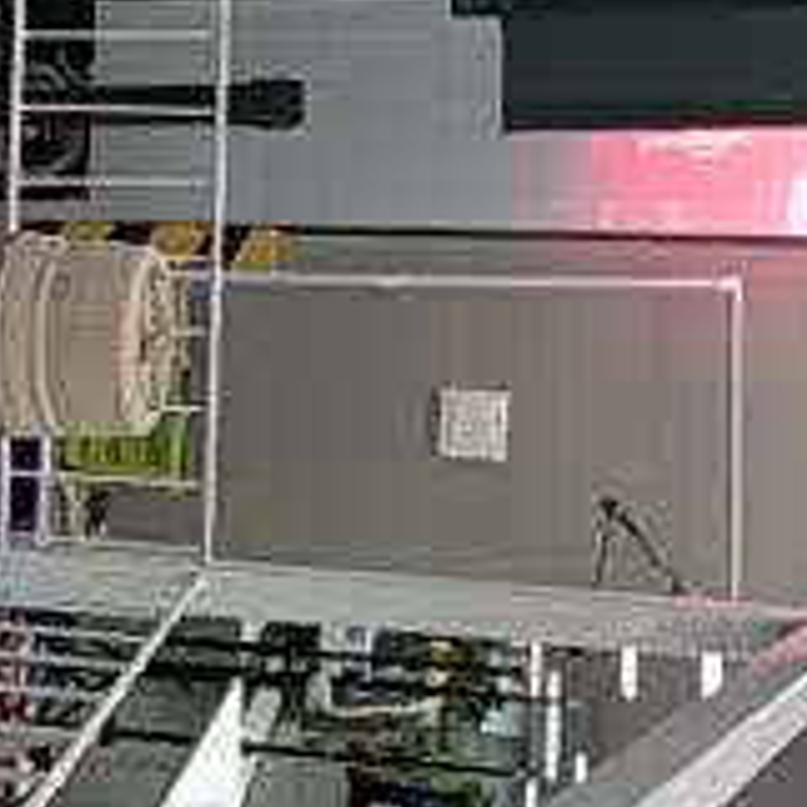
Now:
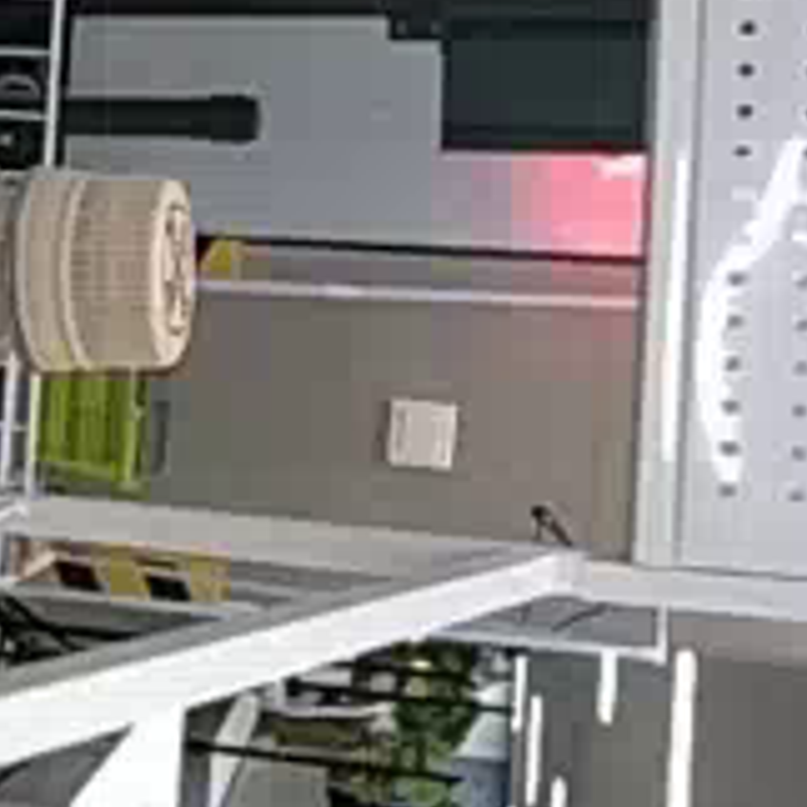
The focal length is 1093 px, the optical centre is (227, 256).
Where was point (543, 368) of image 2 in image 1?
[598, 353]
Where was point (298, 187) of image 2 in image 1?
[336, 174]
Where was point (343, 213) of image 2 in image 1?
[383, 198]
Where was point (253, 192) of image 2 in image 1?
[296, 179]
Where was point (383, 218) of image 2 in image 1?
[425, 202]
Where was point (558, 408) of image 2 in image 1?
[615, 394]
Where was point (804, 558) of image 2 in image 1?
out of view
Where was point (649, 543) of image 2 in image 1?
out of view
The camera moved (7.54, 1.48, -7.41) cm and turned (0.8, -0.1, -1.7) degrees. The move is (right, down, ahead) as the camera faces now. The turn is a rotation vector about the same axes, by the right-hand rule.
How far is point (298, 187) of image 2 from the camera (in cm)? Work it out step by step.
In image 1: (336, 174)
Lens distortion: small
Corrected for the turn = (336, 174) rotated by (-0.8, 0.1, 1.7) degrees = (340, 193)
Parallax in x = 340 - 298 = 42 px
Pixels from centre = 340 - 227 = 113 px
Depth = (focal length · move right - pixels from centre · move ahead) / parallax = (1093 · 7.54 - 113 · (-7.41)) / 42 = (8241.22 - (-837.33)) / 42 = 9078.55 / 42 = 216.2 cm
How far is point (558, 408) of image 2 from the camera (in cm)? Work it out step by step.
In image 1: (615, 394)
Lens distortion: small
Corrected for the turn = (615, 394) rotated by (-0.8, 0.1, 1.7) degrees = (613, 421)
Parallax in x = 613 - 558 = 55 px
Pixels from centre = 613 - 227 = 386 px
Depth = (focal length · move right - pixels from centre · move ahead) / parallax = (1093 · 7.54 - 386 · (-7.41)) / 55 = (8241.22 - (-2860.26)) / 55 = 11101.48 / 55 = 201.8 cm
